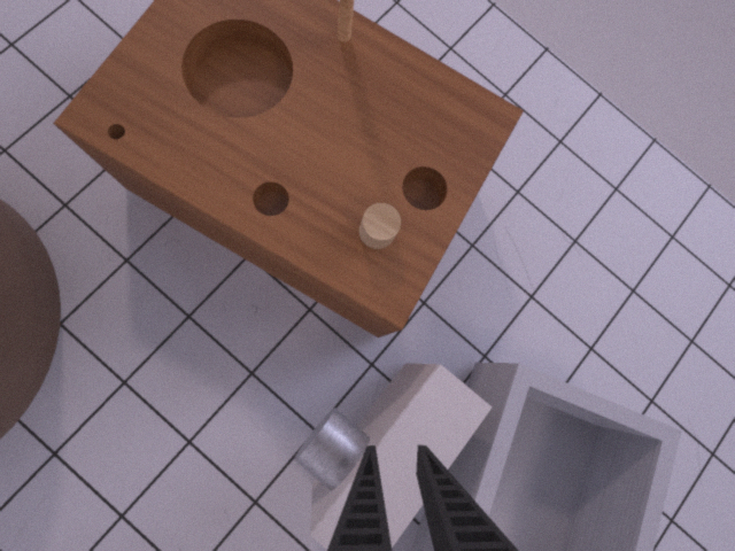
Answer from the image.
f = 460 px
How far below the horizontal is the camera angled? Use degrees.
About 78°
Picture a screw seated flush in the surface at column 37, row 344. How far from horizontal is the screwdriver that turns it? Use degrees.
About 3°
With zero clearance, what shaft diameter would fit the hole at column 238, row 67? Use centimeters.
About 4 cm
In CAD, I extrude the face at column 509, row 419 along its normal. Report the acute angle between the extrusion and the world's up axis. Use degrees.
About 1°
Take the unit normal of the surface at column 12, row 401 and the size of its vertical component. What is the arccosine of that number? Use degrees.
About 87°
